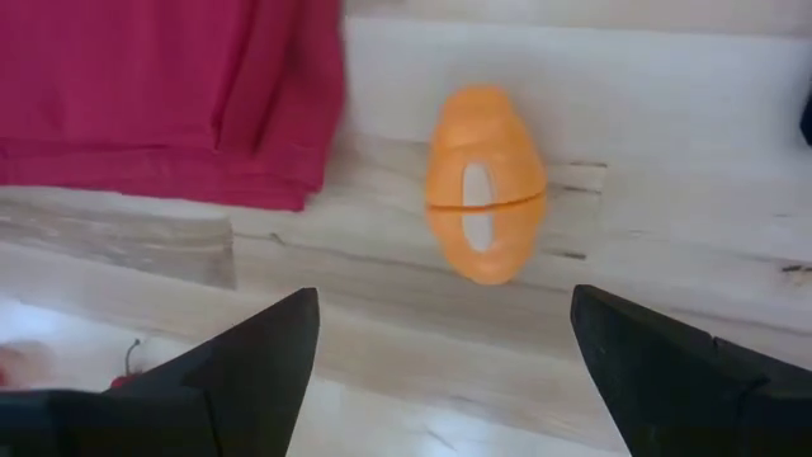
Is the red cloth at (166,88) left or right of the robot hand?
left
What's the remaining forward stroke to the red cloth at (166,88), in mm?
91
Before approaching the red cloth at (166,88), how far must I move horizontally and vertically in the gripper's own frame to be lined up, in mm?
left by 115 and up by 51
